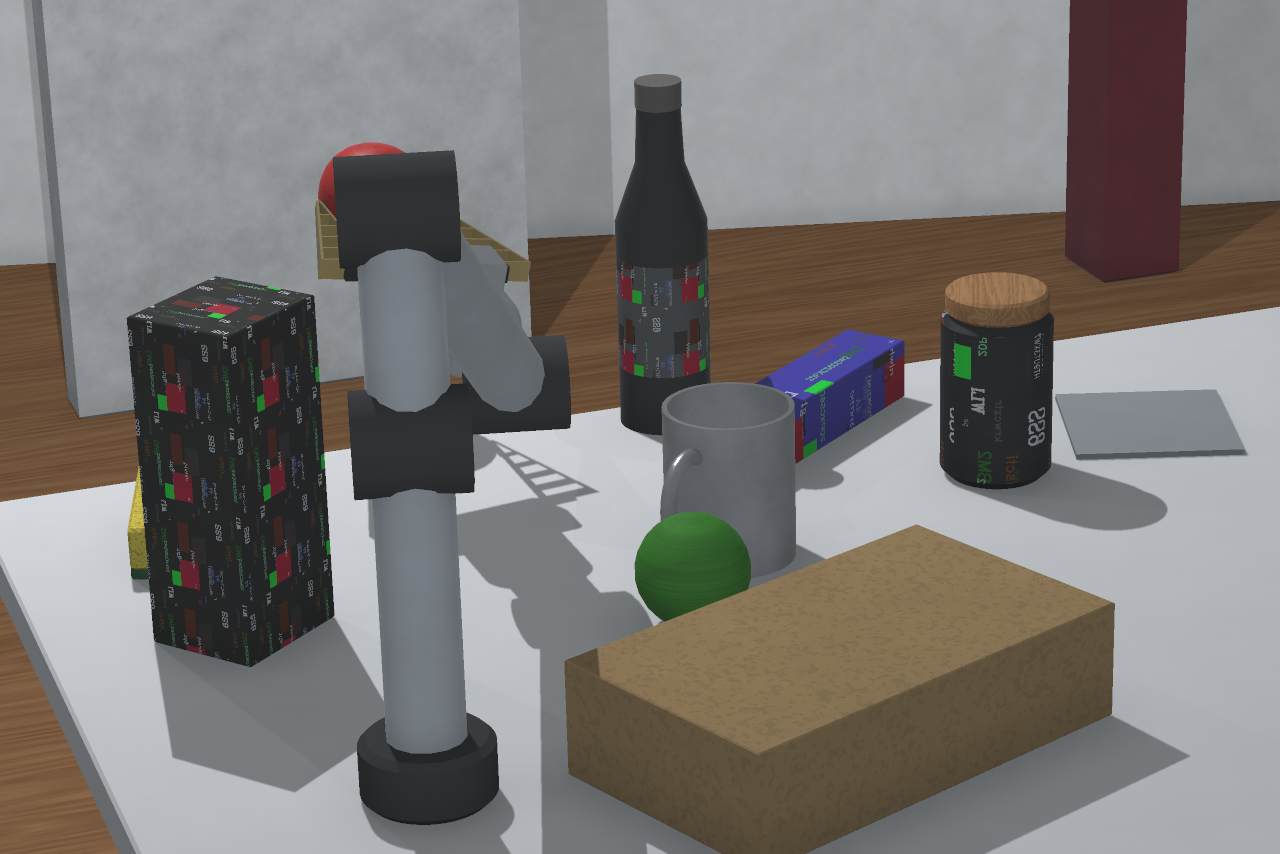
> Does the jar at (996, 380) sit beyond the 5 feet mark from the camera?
Yes.
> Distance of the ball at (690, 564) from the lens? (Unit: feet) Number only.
6.5
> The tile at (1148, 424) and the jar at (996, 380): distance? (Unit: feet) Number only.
0.5
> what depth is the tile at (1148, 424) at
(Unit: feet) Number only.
7.5
